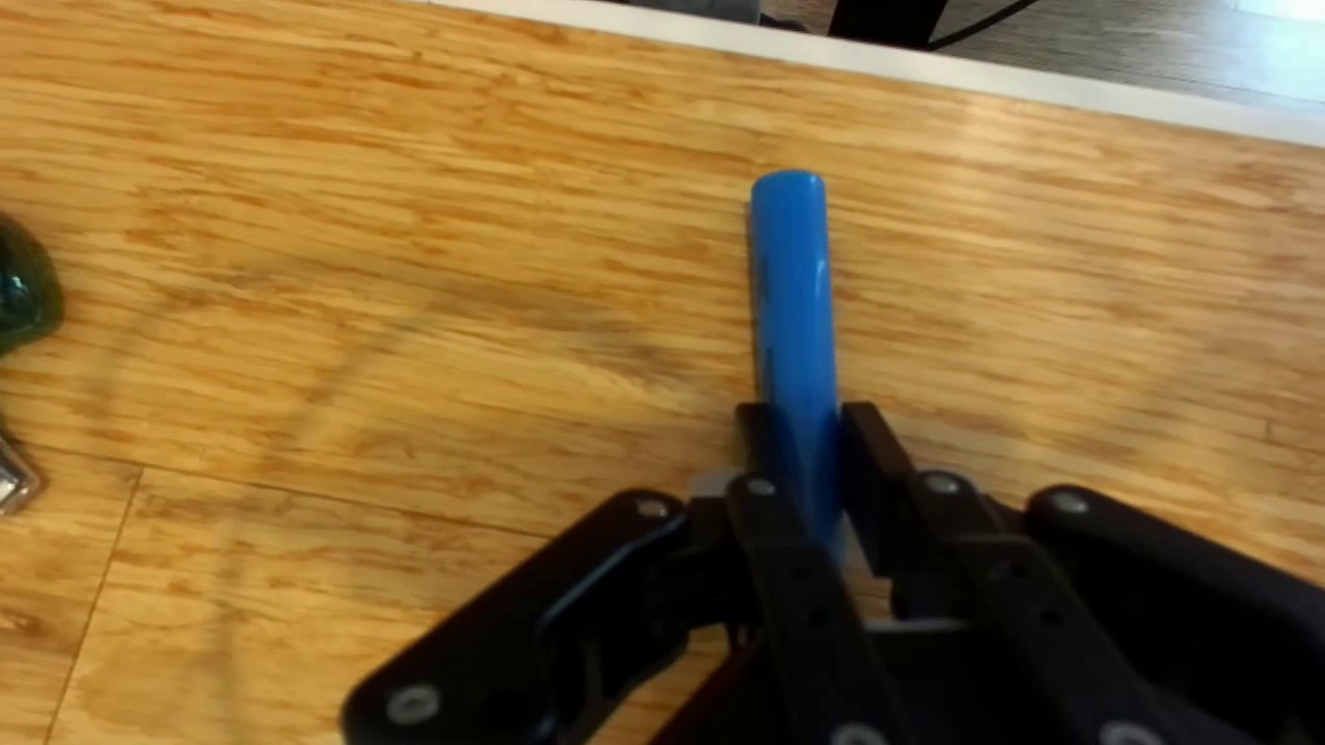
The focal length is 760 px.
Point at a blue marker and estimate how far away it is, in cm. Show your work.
Location: (794, 280)
Endpoints: (756, 364), (835, 359)
Size in pixels = √((835 − 756)² + (364 − 359)²) = 79 px
True size ≈ 1.8 cm
Depth = focal length × true size / size in pixels = 760 × 1.8 / 79 = 17.3 cm
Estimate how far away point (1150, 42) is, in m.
1.079
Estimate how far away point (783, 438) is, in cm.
16.3
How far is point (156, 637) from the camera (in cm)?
17.0
